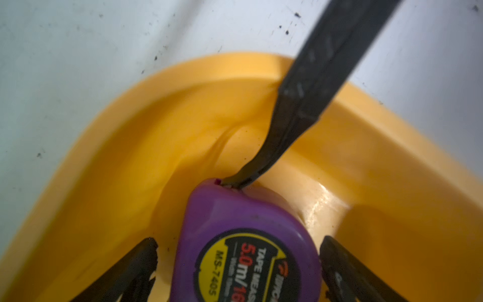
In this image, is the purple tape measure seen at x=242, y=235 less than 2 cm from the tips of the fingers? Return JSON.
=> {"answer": false}
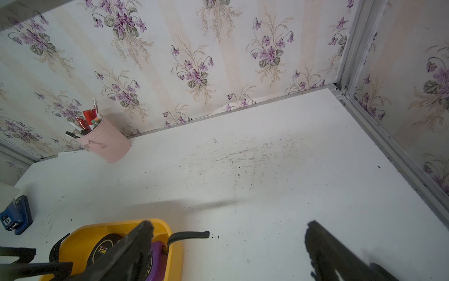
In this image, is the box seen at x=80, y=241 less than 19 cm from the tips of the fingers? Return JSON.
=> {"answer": false}
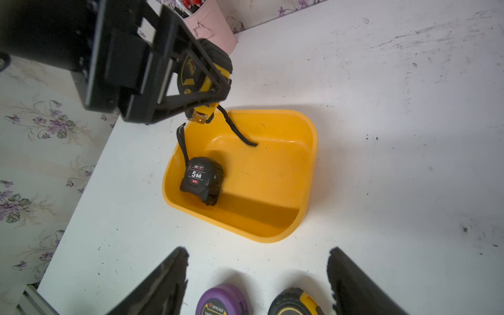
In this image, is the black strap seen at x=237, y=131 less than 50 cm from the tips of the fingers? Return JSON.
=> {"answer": true}
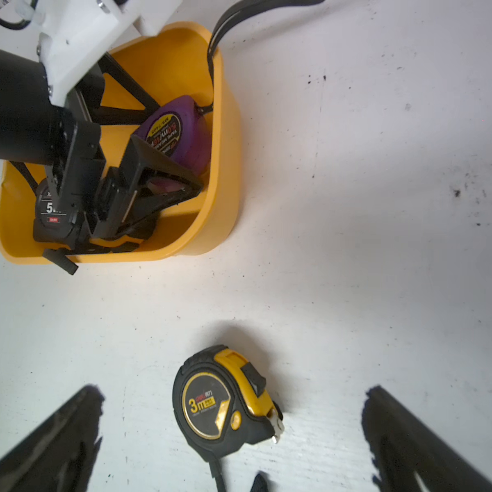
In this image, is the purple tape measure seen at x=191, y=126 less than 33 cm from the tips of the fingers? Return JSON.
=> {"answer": true}
